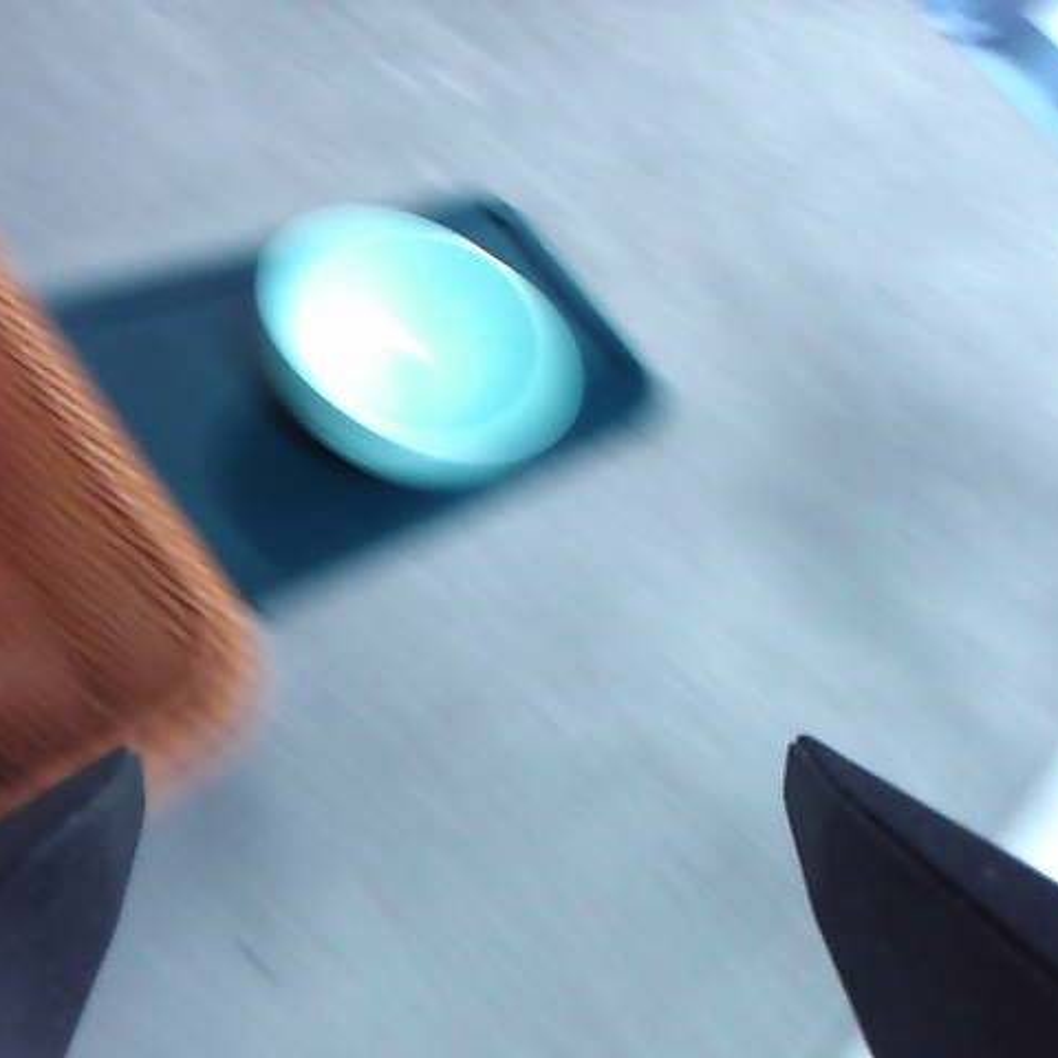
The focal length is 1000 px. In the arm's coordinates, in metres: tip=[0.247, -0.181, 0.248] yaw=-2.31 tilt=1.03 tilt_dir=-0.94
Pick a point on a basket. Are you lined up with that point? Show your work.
Basket: at (36, 620)
Going straight down, the gripper lands: below the picture
Gap right in the picture ≈ -0.085 m
Gap up in the picture ≈ 0.126 m
Picture right, in the arm's axes = (cos(yaw), sin(yaw)) = (cos(-2.31), sin(-2.31)) = (-0.674, -0.739)
Picture up, in the arm's axes = (-sin(yaw), cos(yaw)) = (0.739, -0.674)
Move = gap right × picture right + gap up × picture up = -0.085 × (-0.674, -0.739) + 0.126 × (0.739, -0.674) = (0.150, -0.022) m
New position = tip + move = (0.247, -0.181) + (0.150, -0.022) = (0.397, -0.203) m
Length of the move = √(0.150² + (-0.022)²) = 0.152 m
Lined up (within 0.02 m)? 0.152 ≥ 0.02, so no
